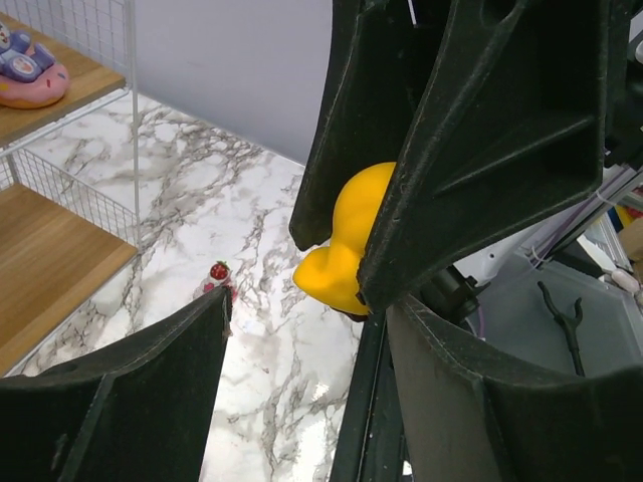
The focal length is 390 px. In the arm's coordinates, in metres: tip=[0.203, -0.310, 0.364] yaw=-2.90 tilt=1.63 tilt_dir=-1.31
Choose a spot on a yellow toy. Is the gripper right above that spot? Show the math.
Yellow toy: pixel (327, 273)
Going straight down, the gripper lands at: (307, 295)
Gap right in the image: about 0.000 m
Gap up in the image: about -0.009 m (measured in the arm's xy plane; from this camera angle, the point appears above the landing spot)
Image right, in the arm's axes = (cos(yaw), sin(yaw)) = (cos(-2.90), sin(-2.90)) = (-0.971, -0.239)
Image up, in the arm's axes = (-sin(yaw), cos(yaw)) = (0.239, -0.971)
Move = gap right * image right + gap up * image up = 0.000 * (-0.971, -0.239) + (-0.009) * (0.239, -0.971) = (-0.002, 0.009) m
Target = tip + move = (0.203, -0.310) + (-0.002, 0.009) = (0.201, -0.301) m
Length of the move = sqrt((-0.002)^2 + 0.009^2) = 0.009 m
Lined up (within 0.02 m)? 0.009 < 0.02, so yes
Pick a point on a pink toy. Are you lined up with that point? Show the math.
Pink toy: pixel (34, 82)
Going straight down, the gripper lands at: (307, 295)
Gap right in the image: about -0.193 m
Gap up in the image: about 0.187 m
Image right, in the arm's axes = (cos(yaw), sin(yaw)) = (cos(-2.90), sin(-2.90)) = (-0.971, -0.239)
Image up, in the arm's axes = (-sin(yaw), cos(yaw)) = (0.239, -0.971)
Move = gap right * image right + gap up * image up = -0.193 * (-0.971, -0.239) + 0.187 * (0.239, -0.971) = (0.232, -0.135) m
Target = tip + move = (0.203, -0.310) + (0.232, -0.135) = (0.435, -0.445) m
Length of the move = sqrt(0.232^2 + (-0.135)^2) = 0.268 m
Lined up (within 0.02 m)? 0.268 >= 0.02, so no
